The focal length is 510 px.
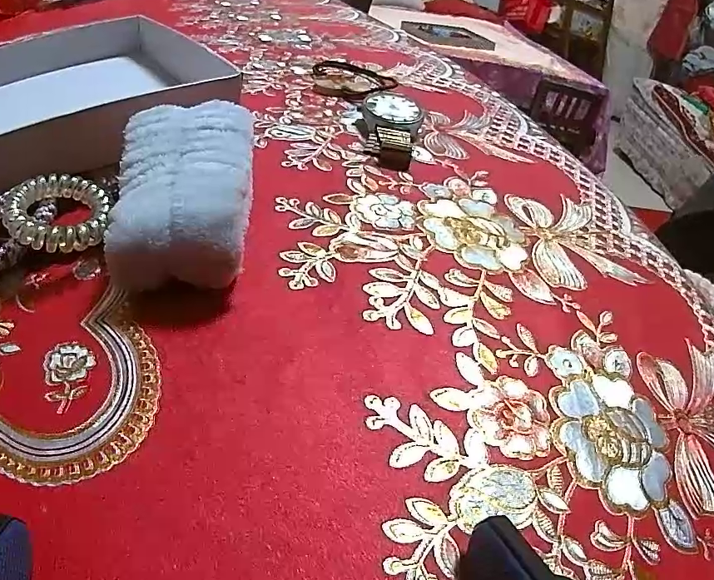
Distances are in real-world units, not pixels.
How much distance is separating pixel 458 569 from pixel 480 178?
19.8 cm

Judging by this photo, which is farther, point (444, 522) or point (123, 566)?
point (444, 522)

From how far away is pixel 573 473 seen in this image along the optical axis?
0.446 ft

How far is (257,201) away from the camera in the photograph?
21.1cm

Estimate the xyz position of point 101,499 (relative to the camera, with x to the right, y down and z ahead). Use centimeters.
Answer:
(-6.1, 5.0, 10.6)

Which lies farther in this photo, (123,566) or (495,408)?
(495,408)

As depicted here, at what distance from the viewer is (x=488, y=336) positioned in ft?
0.563

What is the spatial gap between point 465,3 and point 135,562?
3.102 m

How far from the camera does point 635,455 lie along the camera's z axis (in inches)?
5.71

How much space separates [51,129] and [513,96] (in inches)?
77.14

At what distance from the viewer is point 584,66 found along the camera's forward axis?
115.58 inches

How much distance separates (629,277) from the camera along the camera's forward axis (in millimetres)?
221

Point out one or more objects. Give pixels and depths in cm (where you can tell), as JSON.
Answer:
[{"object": "wristwatch", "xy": [391, 116], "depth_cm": 27.4}, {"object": "pale fuzzy scrunchie", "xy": [181, 197], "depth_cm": 15.1}, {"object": "clear coil tie", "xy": [58, 211]}, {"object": "hair tie", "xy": [352, 76]}]

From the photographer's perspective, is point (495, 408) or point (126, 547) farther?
point (495, 408)

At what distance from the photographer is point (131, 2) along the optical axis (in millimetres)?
589

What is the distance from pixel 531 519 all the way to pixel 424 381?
0.052 metres

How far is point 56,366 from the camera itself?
0.133 m

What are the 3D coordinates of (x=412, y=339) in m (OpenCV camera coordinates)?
(0.018, 0.016, 0.164)
